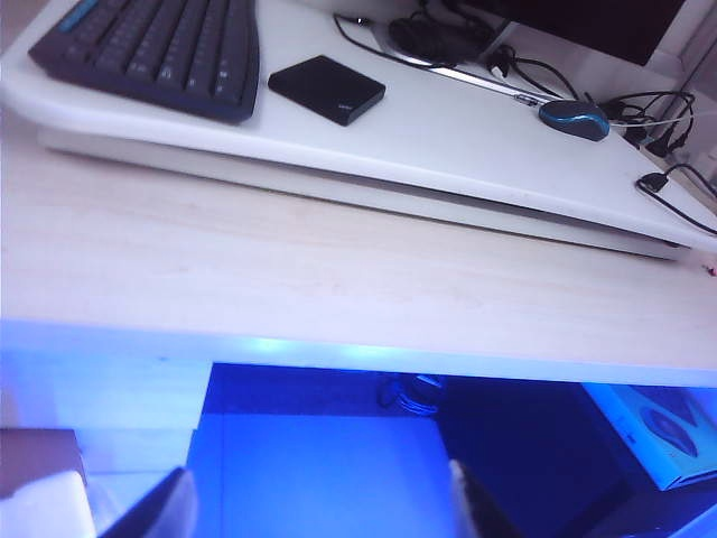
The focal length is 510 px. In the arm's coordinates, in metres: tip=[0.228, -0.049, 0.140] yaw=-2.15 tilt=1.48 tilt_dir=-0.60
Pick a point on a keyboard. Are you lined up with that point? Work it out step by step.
Keyboard: at (158, 46)
Going straight down, the gripper lands: below the image
Error right in the image ≈ -0.149 m
Error up in the image ≈ 0.355 m
Image right, in the arm's axes = (cos(yaw), sin(yaw)) = (cos(-2.15), sin(-2.15)) = (-0.547, -0.837)
Image up, in the arm's axes = (-sin(yaw), cos(yaw)) = (0.837, -0.547)
Move = error right × image right + error up × image up = -0.149 × (-0.547, -0.837) + 0.355 × (0.837, -0.547) = (0.379, -0.069) m
Goal = tip + move = (0.228, -0.049) + (0.379, -0.069) = (0.607, -0.118) m
Length of the move = √(0.379² + (-0.069)²) = 0.385 m
Lined up (within 0.02 m)? 0.385 ≥ 0.02, so no
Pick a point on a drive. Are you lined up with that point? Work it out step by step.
Drive: at (327, 89)
Going straight down, the gripper lands: below the image
Error right in the image ≈ -0.019 m
Error up in the image ≈ 0.426 m
Image right, in the arm's axes = (cos(yaw), sin(yaw)) = (cos(-2.15), sin(-2.15)) = (-0.547, -0.837)
Image up, in the arm's axes = (-sin(yaw), cos(yaw)) = (0.837, -0.547)
Move = error right × image right + error up × image up = -0.019 × (-0.547, -0.837) + 0.426 × (0.837, -0.547) = (0.367, -0.217) m
Goal = tip + move = (0.228, -0.049) + (0.367, -0.217) = (0.595, -0.266) m
Length of the move = √(0.367² + (-0.217)²) = 0.426 m
Lined up (within 0.02 m)? 0.426 ≥ 0.02, so no
